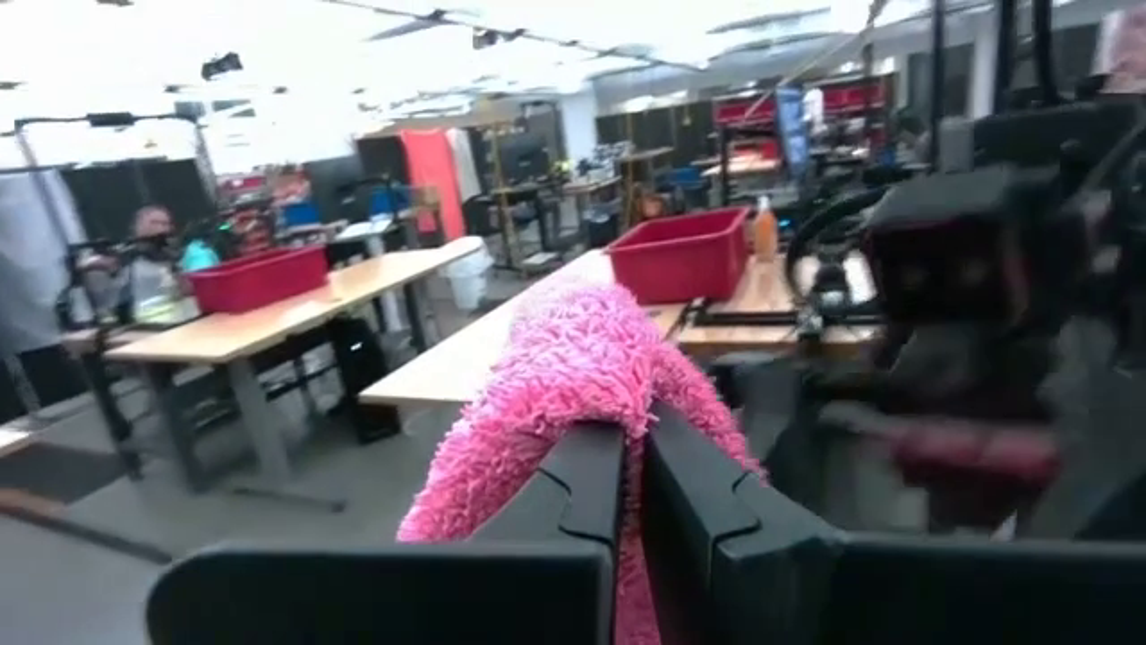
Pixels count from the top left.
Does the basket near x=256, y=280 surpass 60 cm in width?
No.
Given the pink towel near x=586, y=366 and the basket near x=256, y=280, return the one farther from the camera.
The basket.
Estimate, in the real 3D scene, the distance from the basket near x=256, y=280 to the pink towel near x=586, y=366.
Around 127.6 in.
